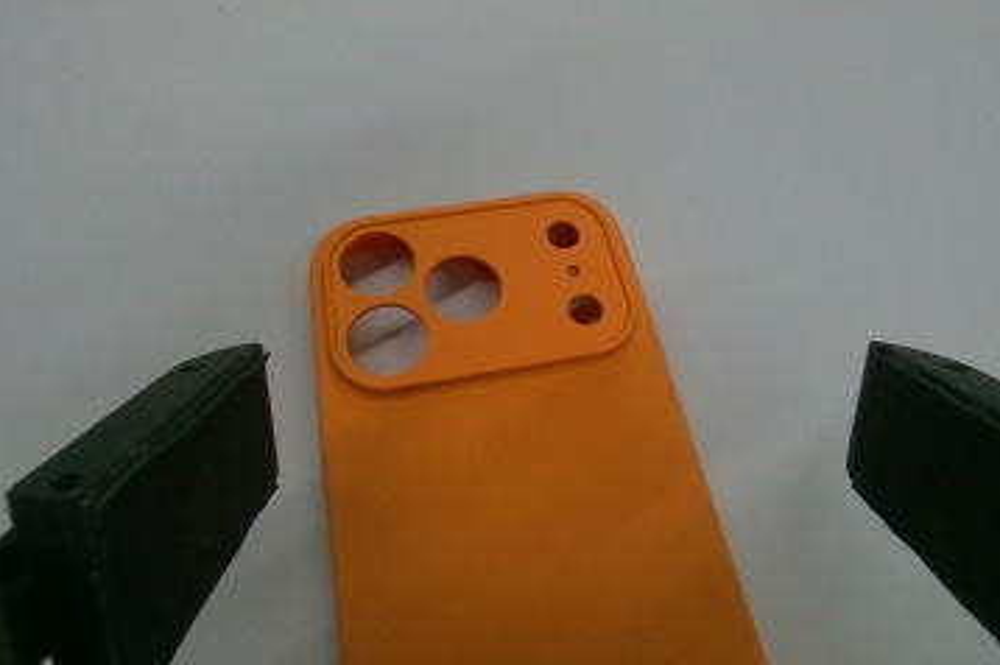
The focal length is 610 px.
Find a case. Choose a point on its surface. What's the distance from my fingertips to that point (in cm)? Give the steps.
Where the fingertips would meet: at (549, 370), depth ≈ 11.4 cm
Case: at (520, 484), depth ≈ 12.1 cm
Forward = object depth − fingertip depth = 12.1 − 11.4 = 0.7 cm
Right of the fingertips ≈ -0.5 cm
Down from the fingertips ≈ 2.3 cm
Total distance = √(forward² + right² + down²) = √(0.7² + (-0.5)² + 2.3²) = 2.5 cm
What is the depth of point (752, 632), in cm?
11.2
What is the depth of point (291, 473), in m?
0.130
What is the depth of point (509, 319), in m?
0.135
